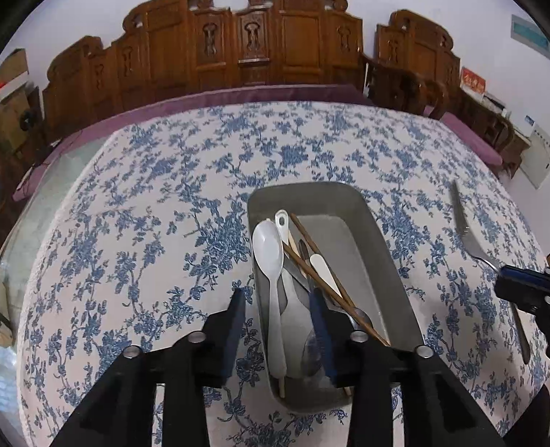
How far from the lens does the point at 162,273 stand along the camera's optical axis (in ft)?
0.74

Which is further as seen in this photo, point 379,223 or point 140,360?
point 379,223

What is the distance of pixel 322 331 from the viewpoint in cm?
8.7

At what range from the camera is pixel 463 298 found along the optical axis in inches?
7.71

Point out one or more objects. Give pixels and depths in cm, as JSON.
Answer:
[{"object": "blue-flowered cloth", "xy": [169, 217], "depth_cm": 27.6}, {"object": "white plastic spoon", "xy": [270, 260], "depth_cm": 21.7}, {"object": "grey metal tray", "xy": [381, 242], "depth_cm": 19.6}]

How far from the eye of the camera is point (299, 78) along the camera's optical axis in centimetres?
100.2

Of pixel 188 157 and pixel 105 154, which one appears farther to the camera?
pixel 105 154

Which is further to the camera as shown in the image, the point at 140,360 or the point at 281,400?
the point at 281,400

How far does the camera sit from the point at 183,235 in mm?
257

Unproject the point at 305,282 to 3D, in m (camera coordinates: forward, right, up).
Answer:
(0.216, 0.031, -0.059)

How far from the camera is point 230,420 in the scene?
133mm

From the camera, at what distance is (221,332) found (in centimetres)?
8.1

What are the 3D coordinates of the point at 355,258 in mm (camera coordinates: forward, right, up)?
(238, 90, -38)

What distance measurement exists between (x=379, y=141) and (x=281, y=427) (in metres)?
0.50

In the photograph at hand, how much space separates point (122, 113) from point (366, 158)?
127.8 cm

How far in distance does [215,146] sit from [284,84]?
34.45 inches

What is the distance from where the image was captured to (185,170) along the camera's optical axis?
1.137 feet

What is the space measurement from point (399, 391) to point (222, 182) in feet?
1.12
